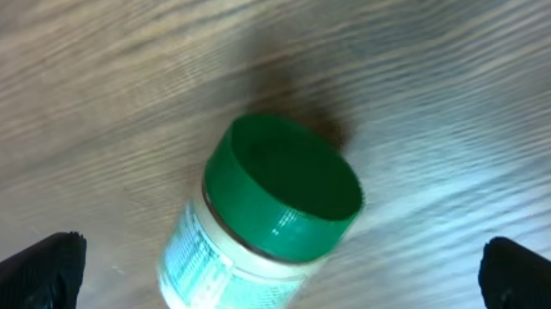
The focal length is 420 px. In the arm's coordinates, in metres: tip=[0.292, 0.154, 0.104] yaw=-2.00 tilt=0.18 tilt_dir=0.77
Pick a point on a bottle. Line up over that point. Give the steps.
Bottle: at (271, 210)
Where the gripper would land: (324, 94)
Offset right in the picture ≈ -0.011 m
Offset up in the picture ≈ -0.018 m
Picture right, in the arm's axes = (cos(yaw), sin(yaw)) = (cos(-2.00), sin(-2.00)) = (-0.416, -0.909)
Picture up, in the arm's axes = (-sin(yaw), cos(yaw)) = (0.909, -0.416)
Move = offset right * picture right + offset up * picture up = -0.011 * (-0.416, -0.909) + (-0.018) * (0.909, -0.416) = (-0.012, 0.017) m
Target = tip + move = (0.292, 0.154) + (-0.012, 0.017) = (0.280, 0.171) m
Length of the move = sqrt((-0.012)^2 + 0.017^2) = 0.021 m
Lined up before the move (within 0.02 m)? 0.021 >= 0.02, so no
